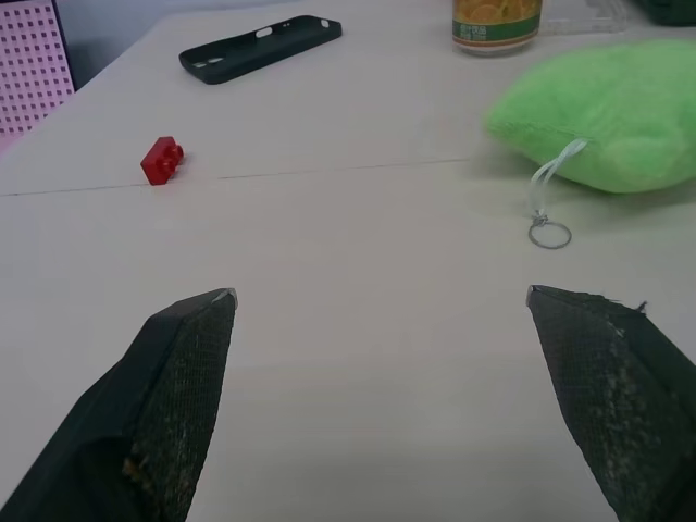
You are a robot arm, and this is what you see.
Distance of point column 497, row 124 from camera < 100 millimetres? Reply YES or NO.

NO

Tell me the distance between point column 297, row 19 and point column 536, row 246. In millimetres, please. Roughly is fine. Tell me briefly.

Just about 427 millimetres.

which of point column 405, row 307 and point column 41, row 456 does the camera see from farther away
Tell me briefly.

Point column 405, row 307, I'd say.

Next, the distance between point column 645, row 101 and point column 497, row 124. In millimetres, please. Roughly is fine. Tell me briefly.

roughly 59 millimetres

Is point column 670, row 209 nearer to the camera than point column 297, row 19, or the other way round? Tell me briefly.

Point column 670, row 209.

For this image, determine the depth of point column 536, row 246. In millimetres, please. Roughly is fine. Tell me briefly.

It's 193 millimetres away.

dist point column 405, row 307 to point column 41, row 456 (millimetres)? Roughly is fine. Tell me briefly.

That's roughly 138 millimetres.

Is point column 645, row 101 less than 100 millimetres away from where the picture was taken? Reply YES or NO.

NO

